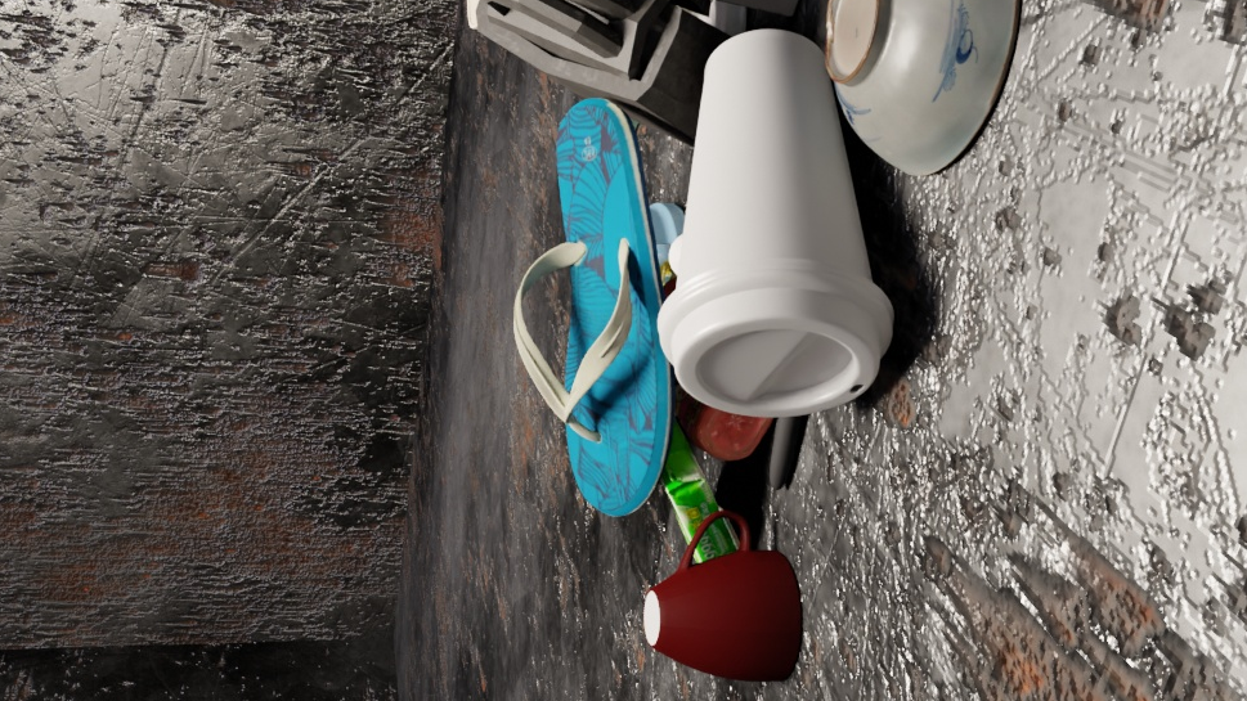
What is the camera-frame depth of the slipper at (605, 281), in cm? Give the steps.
Opposite edges: (571, 107), (618, 517)
Real size across the line of sight ≈ 28.3 cm
Size in the image = √((618 − 571)² + (517 − 107)²) = 413 px
Focal length ≈ 1180 px
Distance from the camera = focal length × real size / size in the image = 1180 × 28.3 / 413 = 80.9 cm
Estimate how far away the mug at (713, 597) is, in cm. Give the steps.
Opposite edges: (722, 509), (722, 678)
Real size across the line of sight ≈ 11.4 cm
Size in the image = 678 − 509 = 169 px
Distance from the camera = focal length × real size / size in the image = 1180 × 11.4 / 169 = 79.6 cm
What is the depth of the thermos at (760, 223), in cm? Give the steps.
Opposite edges: (726, 40), (823, 411)
Real size across the line of sight ≈ 23.0 cm
Size in the image = √((823 − 726)² + (411 − 40)²) = 383 px
Distance from the camera = focal length × real size / size in the image = 1180 × 23.0 / 383 = 70.9 cm
